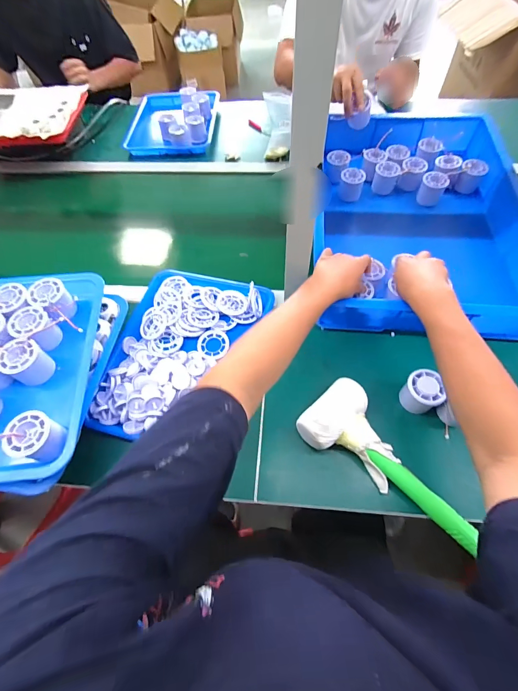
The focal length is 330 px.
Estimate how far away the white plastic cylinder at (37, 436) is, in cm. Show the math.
Opposite edges: (0, 436), (66, 436)
Physical size ~ 8.6 cm
Size in the image = 66 - 0 = 66 px
Depth = focal length * physical size / size in the image = 330 * 8.6 / 66 = 43.0 cm
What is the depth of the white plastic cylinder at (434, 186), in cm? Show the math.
Opposite edges: (439, 172), (425, 207)
Physical size ~ 8.9 cm
Size in the image = sqrt((439 - 425)**2 + (207 - 172)**2) = 38 px
Depth = focal length * physical size / size in the image = 330 * 8.9 / 38 = 77.3 cm
